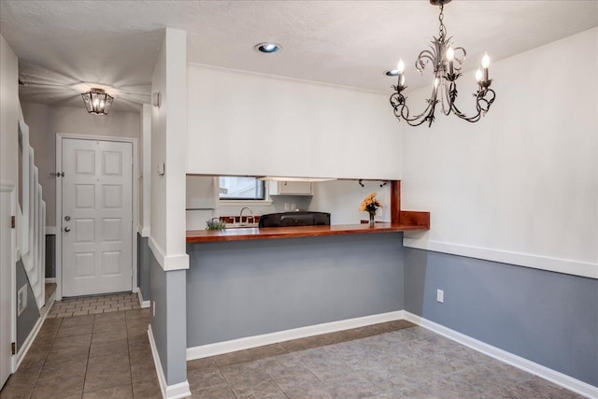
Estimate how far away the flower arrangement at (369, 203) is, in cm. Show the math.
Endpoints: (360, 206), (382, 206)
True span ≈ 23.5 cm
Span in pixels = 382 − 360 = 22 px
Focal length ≈ 360 px
Distance from the camera = focal length × true span ÷ span in pixels = 360 × 23.5 ÷ 22 = 384.5 cm
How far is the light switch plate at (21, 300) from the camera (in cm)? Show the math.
Endpoints: (27, 284), (19, 315)
True span ≈ 26.5 cm
Span in pixels = √((27 − 19)² + (315 − 284)²) = 32 px
Distance from the camera = focal length × true span ÷ span in pixels = 360 × 26.5 ÷ 32 = 298.1 cm
